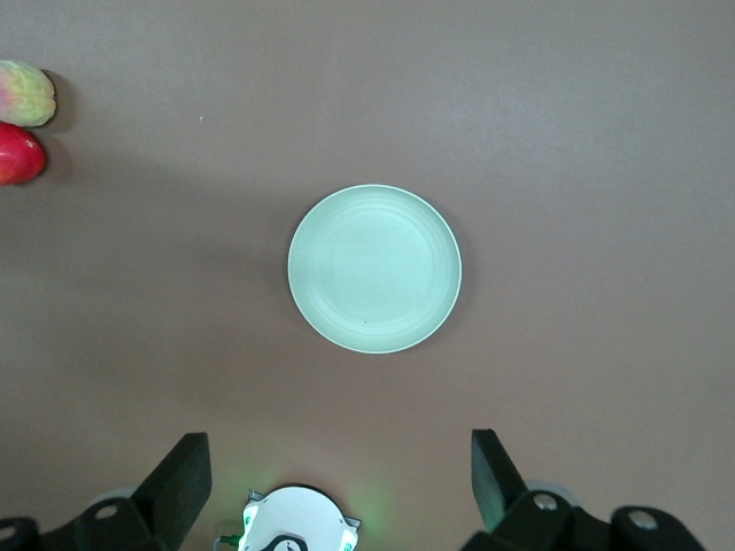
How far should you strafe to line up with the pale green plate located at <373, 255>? 1.9 centimeters to the right
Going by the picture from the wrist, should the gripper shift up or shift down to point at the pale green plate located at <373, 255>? up
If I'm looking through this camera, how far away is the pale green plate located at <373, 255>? 58.8 centimeters
